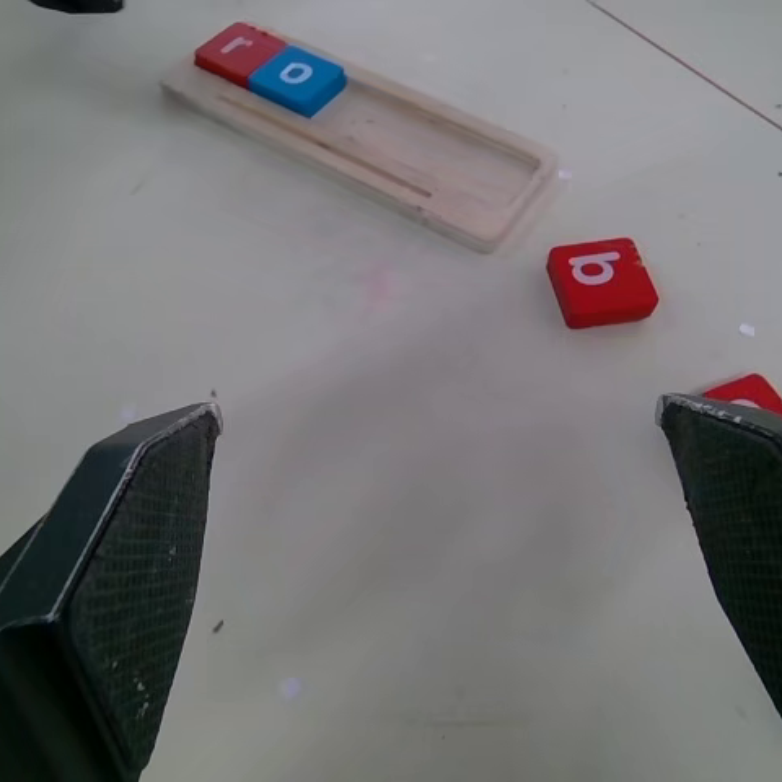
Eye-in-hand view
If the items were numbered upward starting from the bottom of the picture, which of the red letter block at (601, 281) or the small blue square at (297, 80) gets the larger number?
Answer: The small blue square.
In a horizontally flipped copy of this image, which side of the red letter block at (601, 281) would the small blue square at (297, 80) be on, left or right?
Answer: Right.
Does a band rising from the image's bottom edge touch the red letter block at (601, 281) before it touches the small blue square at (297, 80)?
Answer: Yes.
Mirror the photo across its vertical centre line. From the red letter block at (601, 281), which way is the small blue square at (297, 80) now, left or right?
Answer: Right.
